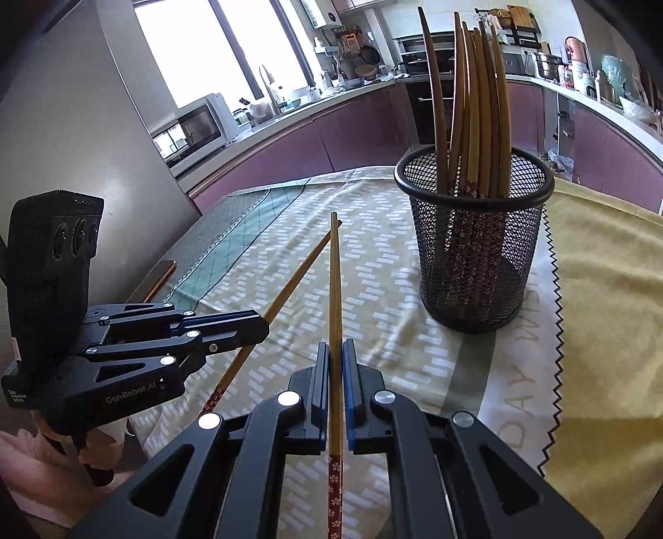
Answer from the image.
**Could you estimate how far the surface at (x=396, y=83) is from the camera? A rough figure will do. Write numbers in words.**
one hundred sixty-five centimetres

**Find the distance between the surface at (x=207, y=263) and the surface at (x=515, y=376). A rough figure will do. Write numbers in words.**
thirty-seven centimetres

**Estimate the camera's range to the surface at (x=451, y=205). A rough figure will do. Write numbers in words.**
nine centimetres

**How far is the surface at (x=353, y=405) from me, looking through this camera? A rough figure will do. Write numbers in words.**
eight centimetres

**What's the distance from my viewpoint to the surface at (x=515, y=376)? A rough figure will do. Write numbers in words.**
eleven centimetres

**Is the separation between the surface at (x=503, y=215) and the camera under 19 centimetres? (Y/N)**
Y

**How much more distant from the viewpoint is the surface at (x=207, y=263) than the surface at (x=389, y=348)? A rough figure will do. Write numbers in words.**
seventeen centimetres

